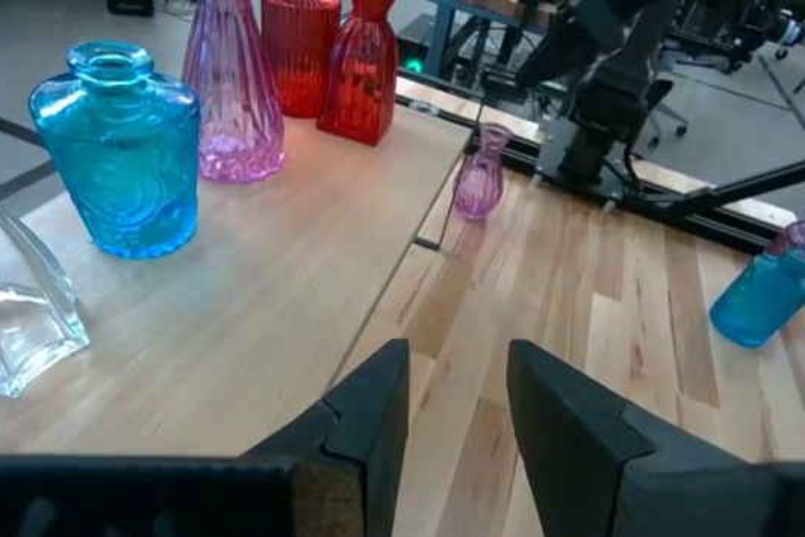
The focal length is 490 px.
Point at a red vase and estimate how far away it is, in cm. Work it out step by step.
Position in the image: (362, 77)
Endpoints: (330, 62), (396, 75)
Apparent size = √((396 − 330)² + (75 − 62)²) = 67 px
True size ≈ 5.0 cm
Depth = focal length × true size / apparent size = 490 × 5.0 / 67 = 36.6 cm
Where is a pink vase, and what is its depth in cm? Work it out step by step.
Position in the image: (480, 188)
Endpoints: (475, 218), (488, 123)
Apparent size = √((488 − 475)² + (218 − 123)²) = 96 px
True size ≈ 11.1 cm
Depth = focal length × true size / apparent size = 490 × 11.1 / 96 = 56.7 cm
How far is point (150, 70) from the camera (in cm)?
22.4
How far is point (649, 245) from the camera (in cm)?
64.3
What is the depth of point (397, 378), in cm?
8.4
